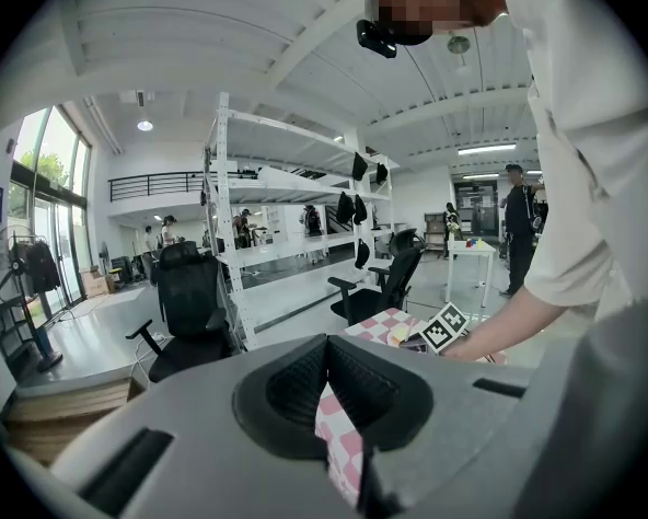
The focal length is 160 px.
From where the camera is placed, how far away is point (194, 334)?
962 mm

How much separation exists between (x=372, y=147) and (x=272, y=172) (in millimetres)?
3853

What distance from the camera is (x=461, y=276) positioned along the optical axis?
269.3cm

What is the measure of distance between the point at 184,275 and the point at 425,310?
2506mm

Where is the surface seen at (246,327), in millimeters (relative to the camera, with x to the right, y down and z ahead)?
(-439, 394, 855)

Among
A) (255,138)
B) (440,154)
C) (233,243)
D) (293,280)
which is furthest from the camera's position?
(440,154)

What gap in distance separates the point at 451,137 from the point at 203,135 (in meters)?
6.810

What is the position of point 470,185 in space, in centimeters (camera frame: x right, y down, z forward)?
(465.4, -232.0, 395.4)

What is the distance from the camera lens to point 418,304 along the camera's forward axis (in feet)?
6.559

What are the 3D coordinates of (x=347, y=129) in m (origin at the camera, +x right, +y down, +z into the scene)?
(0.360, -1.955, 2.082)

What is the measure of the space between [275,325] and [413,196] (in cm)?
499.5

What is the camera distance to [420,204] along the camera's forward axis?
436.7cm

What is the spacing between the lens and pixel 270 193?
105.8 cm

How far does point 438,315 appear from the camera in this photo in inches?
12.00

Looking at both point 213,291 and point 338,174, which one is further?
point 338,174

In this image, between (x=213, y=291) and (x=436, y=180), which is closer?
(x=213, y=291)

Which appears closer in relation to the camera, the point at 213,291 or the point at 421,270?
the point at 213,291

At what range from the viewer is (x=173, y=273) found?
95.5cm

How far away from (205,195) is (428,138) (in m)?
4.029

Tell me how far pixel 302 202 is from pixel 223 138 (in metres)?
1.102

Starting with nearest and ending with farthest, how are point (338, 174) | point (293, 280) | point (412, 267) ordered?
point (412, 267)
point (293, 280)
point (338, 174)

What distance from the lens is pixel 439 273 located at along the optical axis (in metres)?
3.013

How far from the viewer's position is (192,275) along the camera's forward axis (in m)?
1.021
